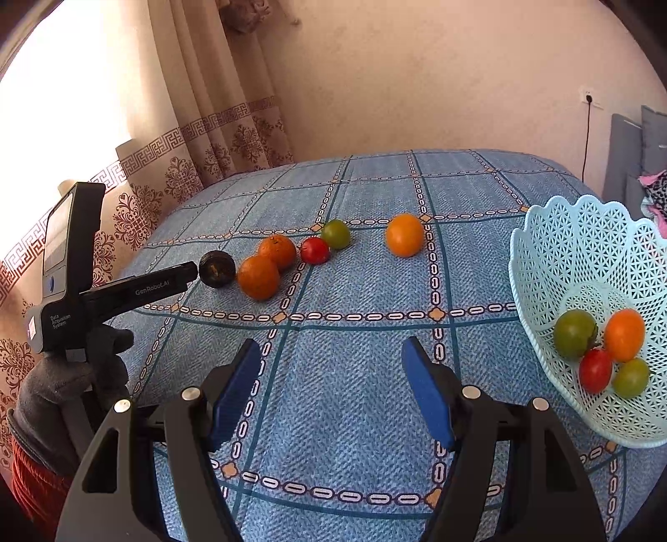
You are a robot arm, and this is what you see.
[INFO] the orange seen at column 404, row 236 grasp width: 4 centimeters
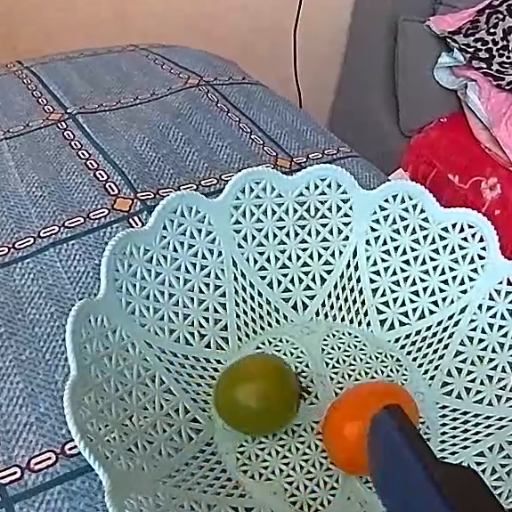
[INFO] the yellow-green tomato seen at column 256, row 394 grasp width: 4 centimeters
